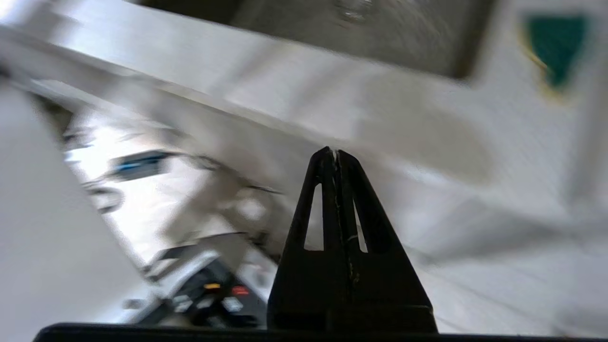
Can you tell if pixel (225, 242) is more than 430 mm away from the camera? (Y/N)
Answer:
Y
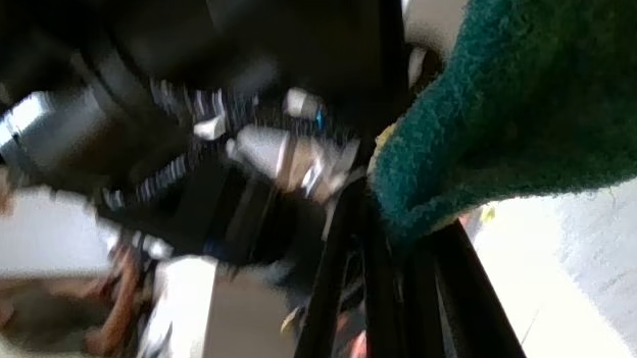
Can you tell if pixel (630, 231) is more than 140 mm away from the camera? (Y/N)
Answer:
Y
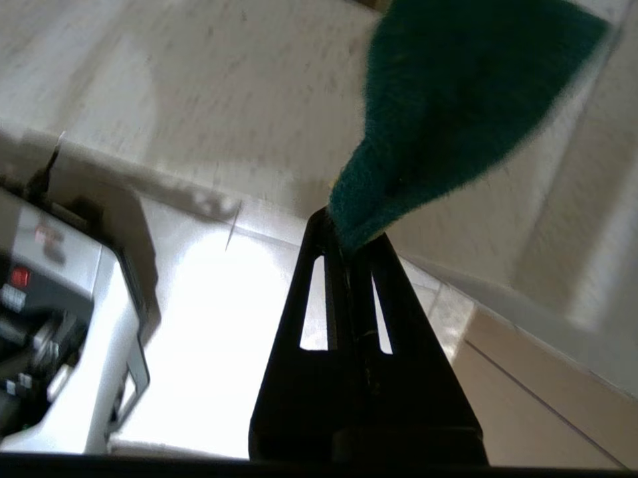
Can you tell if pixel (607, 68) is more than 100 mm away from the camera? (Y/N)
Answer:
Y
